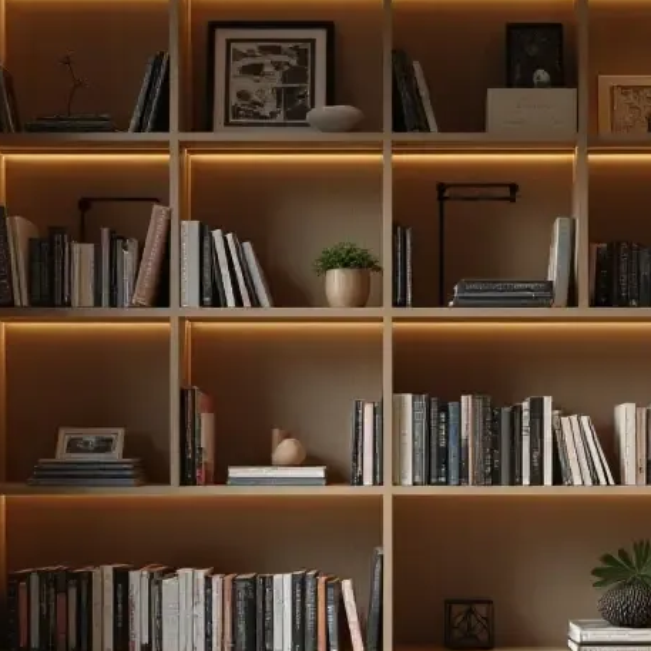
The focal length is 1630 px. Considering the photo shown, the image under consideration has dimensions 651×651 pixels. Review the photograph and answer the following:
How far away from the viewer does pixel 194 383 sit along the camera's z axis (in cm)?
540

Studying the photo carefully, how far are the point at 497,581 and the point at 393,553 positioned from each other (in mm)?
369

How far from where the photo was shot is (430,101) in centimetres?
524

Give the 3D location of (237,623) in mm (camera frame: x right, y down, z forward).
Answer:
(-272, 918, 5000)

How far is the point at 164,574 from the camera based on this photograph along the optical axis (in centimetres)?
506

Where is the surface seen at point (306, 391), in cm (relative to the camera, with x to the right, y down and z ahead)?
(-6, 22, 536)

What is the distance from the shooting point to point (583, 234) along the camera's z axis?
5.03 metres

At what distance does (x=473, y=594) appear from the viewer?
17.3 ft

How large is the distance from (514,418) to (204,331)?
3.49 feet

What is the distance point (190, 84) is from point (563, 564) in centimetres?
199

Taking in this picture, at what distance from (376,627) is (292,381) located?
2.87 ft

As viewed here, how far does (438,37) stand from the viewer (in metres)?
5.42

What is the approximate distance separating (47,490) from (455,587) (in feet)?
4.43

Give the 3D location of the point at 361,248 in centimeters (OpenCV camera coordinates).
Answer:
(11, -25, 522)

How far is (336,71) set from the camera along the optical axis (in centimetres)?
541

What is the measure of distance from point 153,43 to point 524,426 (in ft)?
5.86

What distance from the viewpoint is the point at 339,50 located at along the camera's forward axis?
543cm

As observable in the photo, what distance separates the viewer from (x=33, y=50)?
5.49 meters
